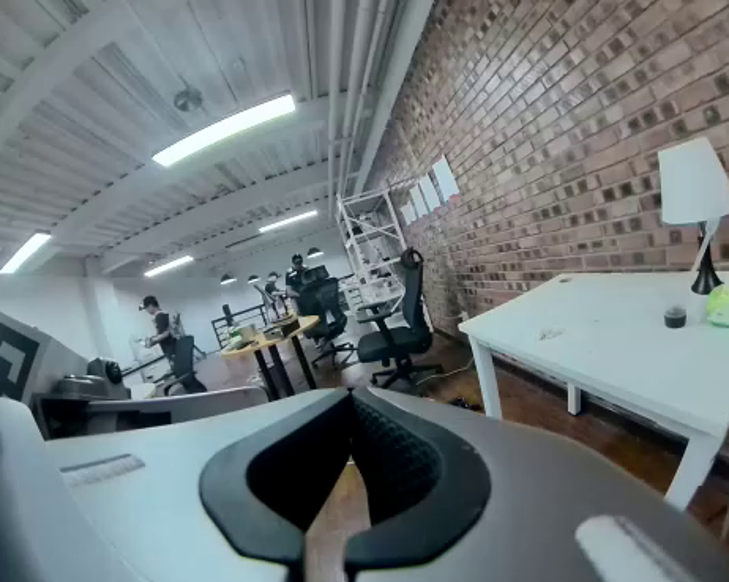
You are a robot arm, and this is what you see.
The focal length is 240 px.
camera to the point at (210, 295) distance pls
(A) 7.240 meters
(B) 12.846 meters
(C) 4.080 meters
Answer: (C)
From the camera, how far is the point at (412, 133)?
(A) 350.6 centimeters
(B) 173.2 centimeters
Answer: (B)
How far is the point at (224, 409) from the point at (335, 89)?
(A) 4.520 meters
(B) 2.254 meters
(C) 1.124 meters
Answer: (B)
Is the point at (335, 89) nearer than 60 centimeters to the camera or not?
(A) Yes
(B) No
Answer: (B)
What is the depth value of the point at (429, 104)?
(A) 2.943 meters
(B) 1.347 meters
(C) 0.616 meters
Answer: (B)
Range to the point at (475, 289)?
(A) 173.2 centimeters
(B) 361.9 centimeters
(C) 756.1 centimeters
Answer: (A)
